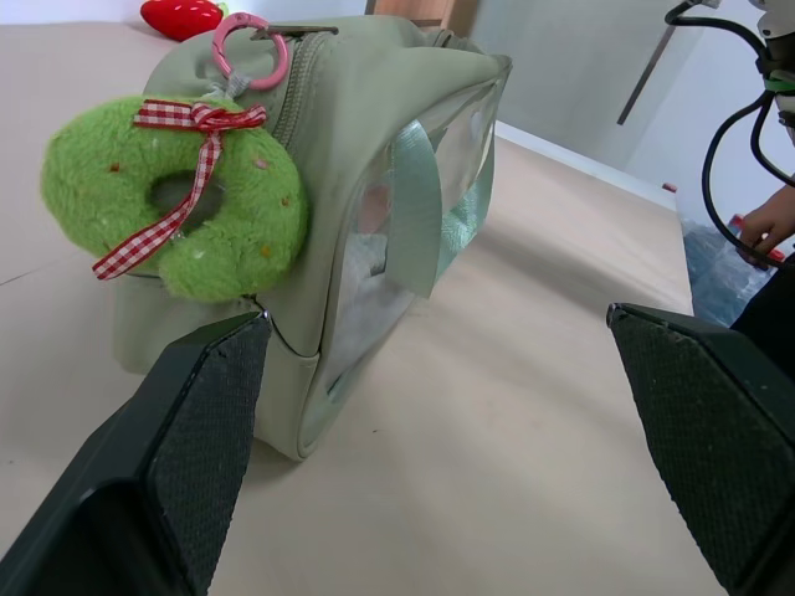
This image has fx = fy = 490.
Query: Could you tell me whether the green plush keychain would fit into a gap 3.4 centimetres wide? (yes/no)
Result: No
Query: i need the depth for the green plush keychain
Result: Approx. 14 centimetres
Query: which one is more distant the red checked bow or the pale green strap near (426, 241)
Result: The pale green strap
